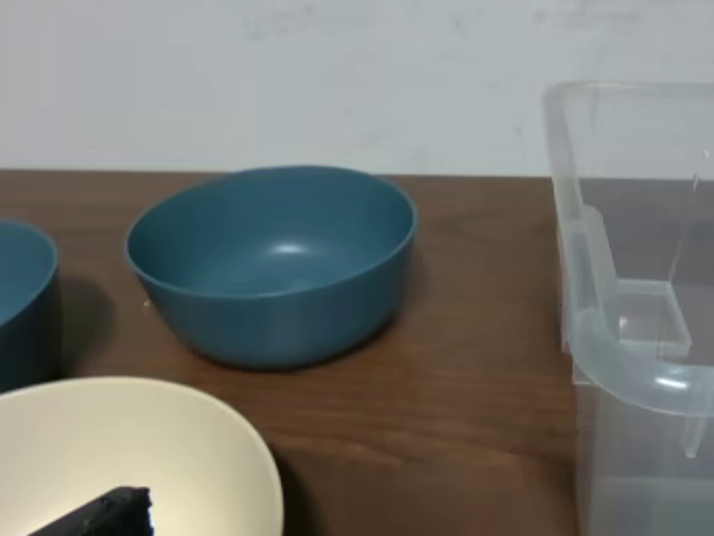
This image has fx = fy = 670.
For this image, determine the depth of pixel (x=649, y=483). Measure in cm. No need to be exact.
It's 19 cm away.
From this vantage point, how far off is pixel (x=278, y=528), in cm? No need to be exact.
About 21 cm from the camera.
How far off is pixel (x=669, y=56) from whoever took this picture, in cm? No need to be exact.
Maybe 52 cm.
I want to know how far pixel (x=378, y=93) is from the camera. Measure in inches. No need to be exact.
That's 23 in.
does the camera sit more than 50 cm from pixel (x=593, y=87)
Nope.
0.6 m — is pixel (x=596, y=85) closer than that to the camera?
Yep.
